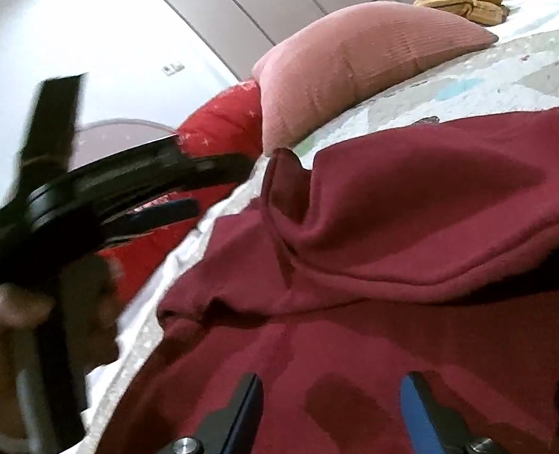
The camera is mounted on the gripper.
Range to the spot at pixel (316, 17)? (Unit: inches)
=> ~70.2 in
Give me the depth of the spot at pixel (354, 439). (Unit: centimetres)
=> ~10.2 cm
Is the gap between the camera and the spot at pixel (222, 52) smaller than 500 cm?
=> Yes
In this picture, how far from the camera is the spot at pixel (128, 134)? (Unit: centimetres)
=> ~160.9 cm
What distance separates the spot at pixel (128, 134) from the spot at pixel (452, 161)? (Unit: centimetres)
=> ~179.0 cm
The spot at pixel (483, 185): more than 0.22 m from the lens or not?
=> No
